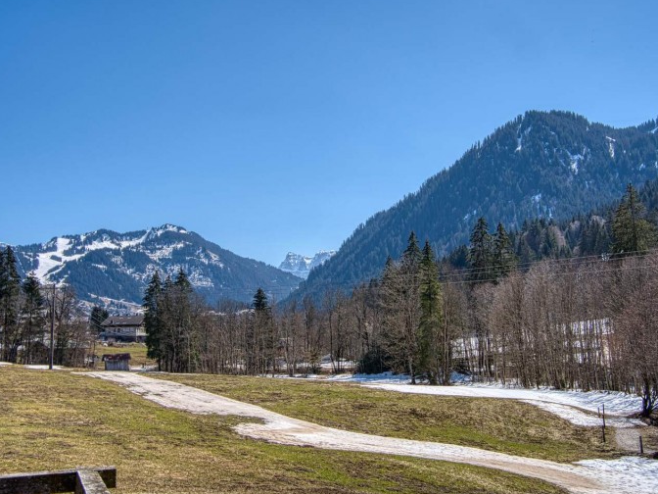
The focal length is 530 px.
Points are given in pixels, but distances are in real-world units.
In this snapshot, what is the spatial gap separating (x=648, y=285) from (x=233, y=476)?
3406 cm

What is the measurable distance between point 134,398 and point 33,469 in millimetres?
22497

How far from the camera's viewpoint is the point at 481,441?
1220 inches

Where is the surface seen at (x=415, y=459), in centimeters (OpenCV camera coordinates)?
(378, 927, 2315)

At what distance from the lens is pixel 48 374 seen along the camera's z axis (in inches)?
1821

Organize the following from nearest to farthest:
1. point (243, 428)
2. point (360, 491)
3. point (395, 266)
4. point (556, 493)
point (360, 491), point (556, 493), point (243, 428), point (395, 266)

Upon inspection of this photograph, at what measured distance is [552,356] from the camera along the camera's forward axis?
59932 millimetres

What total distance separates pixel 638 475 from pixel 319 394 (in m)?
25.2

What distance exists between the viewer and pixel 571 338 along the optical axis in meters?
58.6

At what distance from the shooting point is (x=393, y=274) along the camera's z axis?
7263cm

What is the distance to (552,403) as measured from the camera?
1747 inches

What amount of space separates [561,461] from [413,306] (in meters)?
42.5

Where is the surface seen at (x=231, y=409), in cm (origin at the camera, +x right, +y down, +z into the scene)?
(-649, 1079, 3503)

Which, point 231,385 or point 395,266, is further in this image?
point 395,266

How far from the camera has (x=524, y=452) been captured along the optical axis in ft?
94.0

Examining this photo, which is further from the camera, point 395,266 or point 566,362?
point 395,266

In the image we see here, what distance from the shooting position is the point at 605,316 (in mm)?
60634

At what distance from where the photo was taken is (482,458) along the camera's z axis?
25.4m

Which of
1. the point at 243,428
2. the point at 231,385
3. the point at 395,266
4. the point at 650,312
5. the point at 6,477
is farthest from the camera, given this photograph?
the point at 395,266

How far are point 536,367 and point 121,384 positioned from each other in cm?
4590

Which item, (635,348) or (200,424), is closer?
(200,424)

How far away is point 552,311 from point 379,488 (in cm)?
5134

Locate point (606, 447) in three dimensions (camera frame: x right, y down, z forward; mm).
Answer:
(16244, 11721, 31160)
